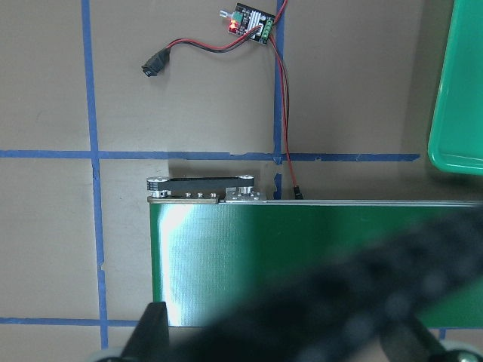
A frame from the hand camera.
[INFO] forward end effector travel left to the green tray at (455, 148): 30 centimetres.
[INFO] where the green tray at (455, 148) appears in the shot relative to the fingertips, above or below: Above.
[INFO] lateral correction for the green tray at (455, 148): Right.
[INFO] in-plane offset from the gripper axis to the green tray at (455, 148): Right 26 centimetres, up 7 centimetres.
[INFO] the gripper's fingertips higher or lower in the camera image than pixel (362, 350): Higher.
